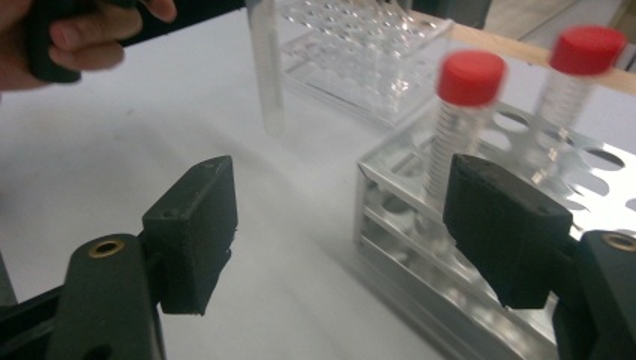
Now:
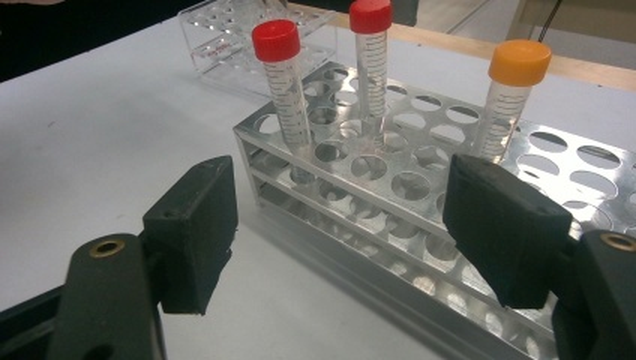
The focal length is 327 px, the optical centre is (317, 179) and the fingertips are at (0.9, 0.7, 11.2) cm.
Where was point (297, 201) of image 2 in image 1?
[408, 249]
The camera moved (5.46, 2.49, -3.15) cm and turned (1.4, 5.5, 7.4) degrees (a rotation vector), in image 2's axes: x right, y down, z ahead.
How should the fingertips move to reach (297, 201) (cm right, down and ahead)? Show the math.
Same point in image 1: (408, 249)
Lens distortion: small
Corrected for the turn = (408, 249) rotated by (-1.4, -5.5, -7.4) degrees = (384, 246)
Parallax in x = 384 - 297 = 87 px
Pixels from centre = 384 - 317 = 67 px
Depth = (focal length * move right - pixels from centre * move ahead) / parallax = (327 * 5.46 - 67 * (-3.15)) / 87 = (1785.42 - (-211.05)) / 87 = 1996.47 / 87 = 22.9 cm
Right of the camera = (x - centre x) * depth / focal length = (297 - 317) * 22.9 / 327 = -1.4 cm
Down from the camera = (y - centre y) * depth / focal length = (201 - 179) * 22.9 / 327 = 1.5 cm
From the fingertips = (right, down, depth) - fingertips = (-1.4, 1.5, 22.9) - (0.9, 0.7, 11.2) = (-2.3, 0.8, 11.7) cm
Between the fingers? no
